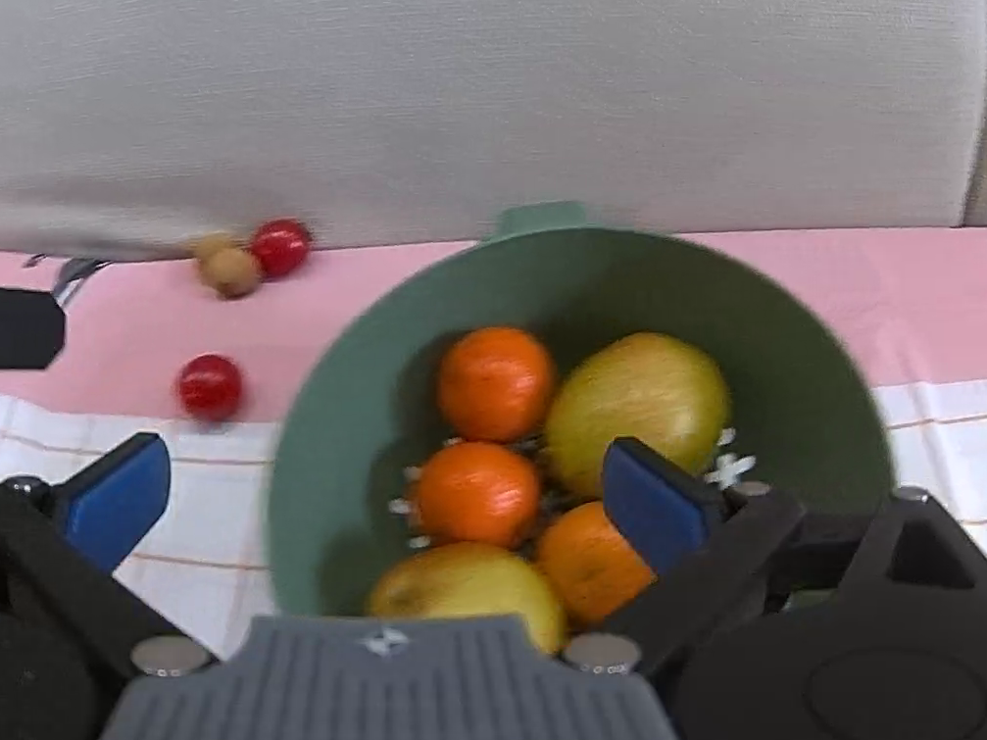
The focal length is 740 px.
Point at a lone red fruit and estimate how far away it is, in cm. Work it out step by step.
Pixel: (211, 385)
Edge pixels: (174, 389), (245, 389)
Span in the image = 245 - 174 = 71 px
Actual span ≈ 3.3 cm
Depth = focal length * actual span / span in the image = 740 * 3.3 / 71 = 34.4 cm
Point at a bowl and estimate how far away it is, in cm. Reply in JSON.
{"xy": [380, 356], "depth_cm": 26.3}
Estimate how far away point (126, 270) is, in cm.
41.5
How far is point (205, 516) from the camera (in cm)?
29.7
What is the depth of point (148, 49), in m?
0.37
